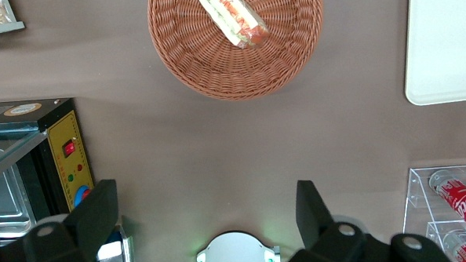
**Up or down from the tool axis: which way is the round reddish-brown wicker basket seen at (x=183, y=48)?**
It's up.

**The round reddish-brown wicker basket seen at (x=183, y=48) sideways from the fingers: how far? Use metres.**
Something like 0.075 metres to the left.

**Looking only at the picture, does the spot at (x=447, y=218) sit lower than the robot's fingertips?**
Yes.

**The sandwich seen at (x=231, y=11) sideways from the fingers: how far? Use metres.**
Something like 0.013 metres to the right.

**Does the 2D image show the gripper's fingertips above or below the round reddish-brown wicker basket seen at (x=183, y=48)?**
The gripper's fingertips appear below the round reddish-brown wicker basket seen at (x=183, y=48) in the 2D image.

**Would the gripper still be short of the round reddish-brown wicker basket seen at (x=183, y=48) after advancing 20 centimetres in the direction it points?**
Yes.

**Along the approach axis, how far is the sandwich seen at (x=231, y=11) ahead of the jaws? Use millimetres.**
320 millimetres in the pointing direction.

